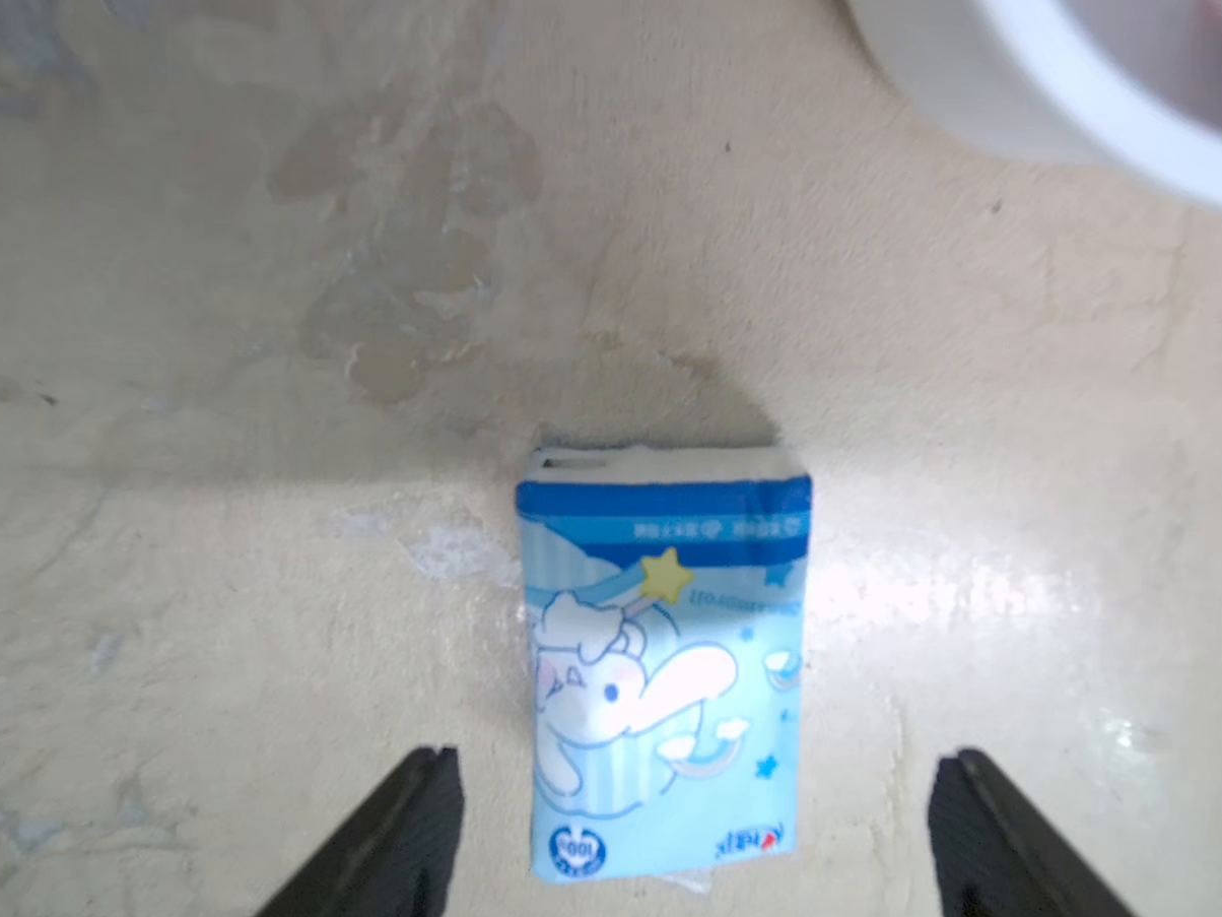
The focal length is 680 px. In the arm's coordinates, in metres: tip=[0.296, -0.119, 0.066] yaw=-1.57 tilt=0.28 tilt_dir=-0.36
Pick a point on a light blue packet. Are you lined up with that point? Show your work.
Light blue packet: at (666, 671)
Where the gripper would land: (690, 684)
Gap right in the image: about -0.004 m
Gap up in the image: about 0.002 m
Image right, in the arm's axes = (cos(yaw), sin(yaw)) = (cos(-1.57), sin(-1.57)) = (0.001, -1.000)
Image up, in the arm's axes = (-sin(yaw), cos(yaw)) = (1.000, 0.001)
Move = gap right * image right + gap up * image up = -0.004 * (0.001, -1.000) + 0.002 * (1.000, 0.001) = (0.002, 0.004) m
New position = tip + move = (0.296, -0.119) + (0.002, 0.004) = (0.298, -0.115) m
Length of the move = sqrt(0.002^2 + 0.004^2) = 0.004 m
Lined up (within 0.02 m)? 0.004 < 0.02, so yes
